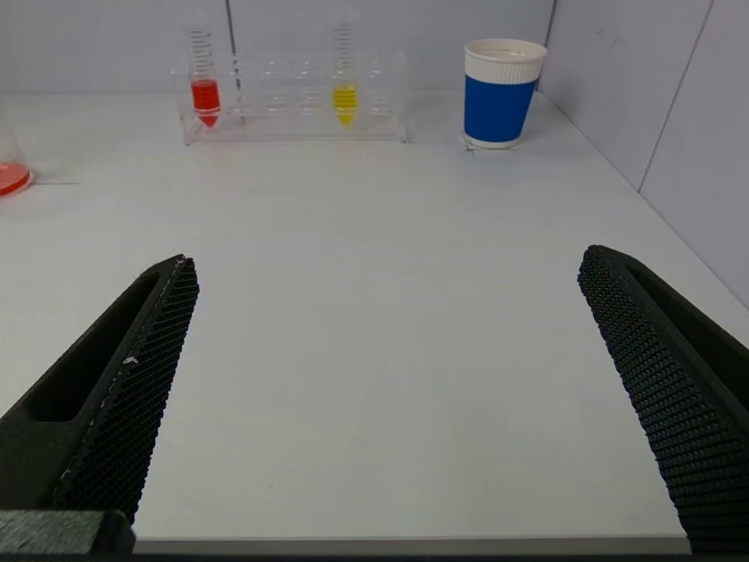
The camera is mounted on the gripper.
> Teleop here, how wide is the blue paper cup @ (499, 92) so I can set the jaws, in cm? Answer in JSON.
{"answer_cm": 6.2}
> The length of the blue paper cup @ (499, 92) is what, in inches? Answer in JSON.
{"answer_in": 4.4}
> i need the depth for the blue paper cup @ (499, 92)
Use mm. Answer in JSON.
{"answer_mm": 473}
